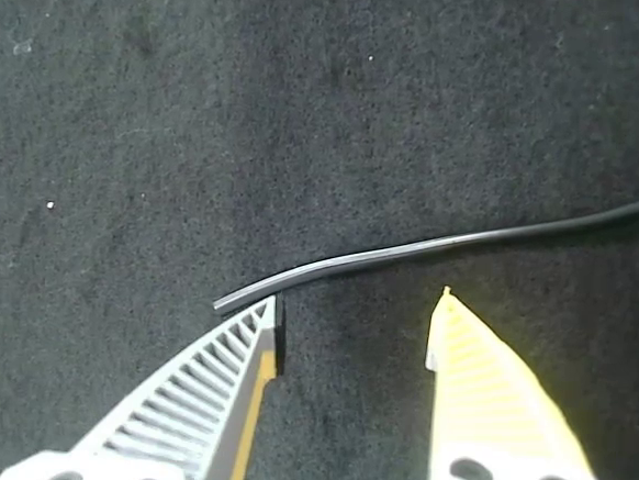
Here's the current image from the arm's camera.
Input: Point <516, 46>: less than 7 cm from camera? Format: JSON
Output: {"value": false}
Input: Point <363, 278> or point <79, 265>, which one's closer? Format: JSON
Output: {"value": "point <363, 278>"}
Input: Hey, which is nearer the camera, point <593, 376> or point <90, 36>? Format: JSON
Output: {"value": "point <593, 376>"}
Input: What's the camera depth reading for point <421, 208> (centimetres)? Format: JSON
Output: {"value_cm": 16.7}
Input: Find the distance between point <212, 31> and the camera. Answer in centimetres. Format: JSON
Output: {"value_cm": 20.6}
